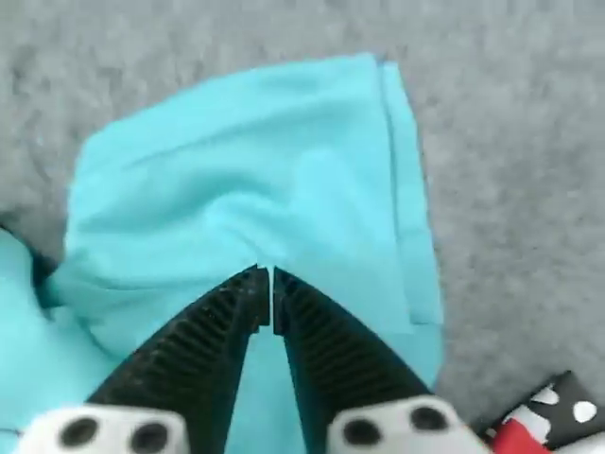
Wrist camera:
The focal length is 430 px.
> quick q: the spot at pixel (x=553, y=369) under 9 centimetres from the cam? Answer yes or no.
No.
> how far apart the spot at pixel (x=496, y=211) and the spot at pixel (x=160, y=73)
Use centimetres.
14.0 centimetres.
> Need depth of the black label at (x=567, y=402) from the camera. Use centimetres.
18.6 centimetres.
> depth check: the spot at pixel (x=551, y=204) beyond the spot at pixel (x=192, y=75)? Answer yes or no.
Yes.
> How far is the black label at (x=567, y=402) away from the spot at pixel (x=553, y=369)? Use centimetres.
1.5 centimetres.
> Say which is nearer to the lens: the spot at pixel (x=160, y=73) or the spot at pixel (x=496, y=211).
The spot at pixel (x=160, y=73).
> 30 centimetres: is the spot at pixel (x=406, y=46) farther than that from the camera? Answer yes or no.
No.
